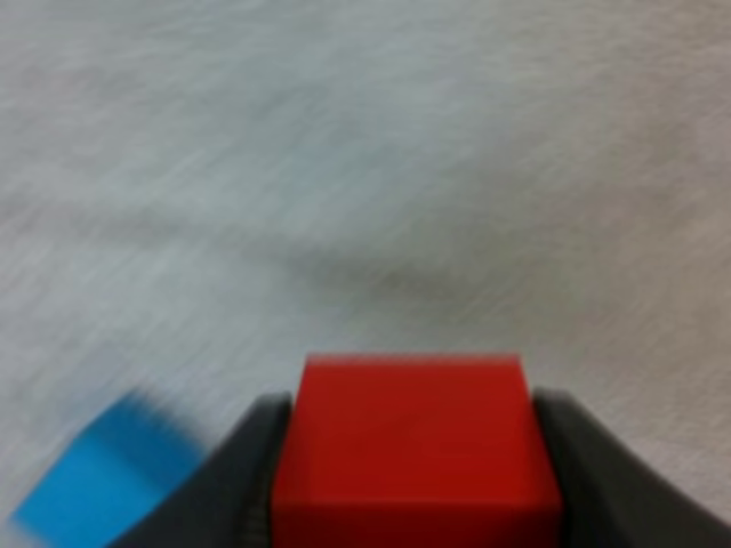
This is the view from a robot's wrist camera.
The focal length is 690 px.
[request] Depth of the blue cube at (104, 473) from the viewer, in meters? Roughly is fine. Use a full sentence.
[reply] The z-distance from the camera to the blue cube at (104, 473) is 0.22 m.
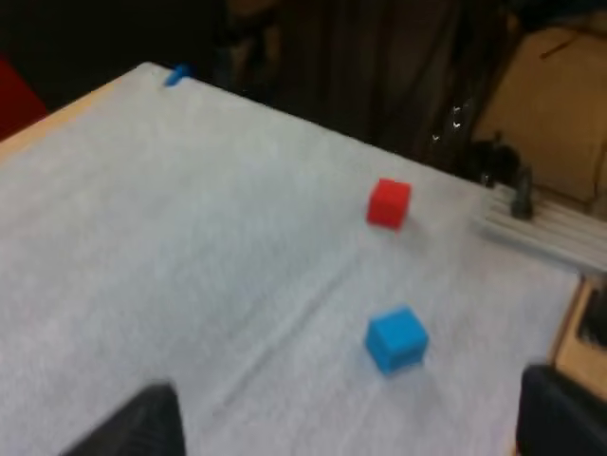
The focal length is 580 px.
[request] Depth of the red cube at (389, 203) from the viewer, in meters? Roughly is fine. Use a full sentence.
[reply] The z-distance from the camera to the red cube at (389, 203) is 0.65 m.
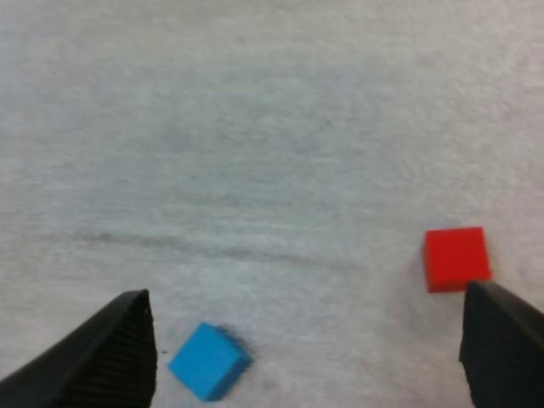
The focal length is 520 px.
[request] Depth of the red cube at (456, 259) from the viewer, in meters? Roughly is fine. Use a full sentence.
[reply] The z-distance from the camera to the red cube at (456, 259) is 0.36 m.
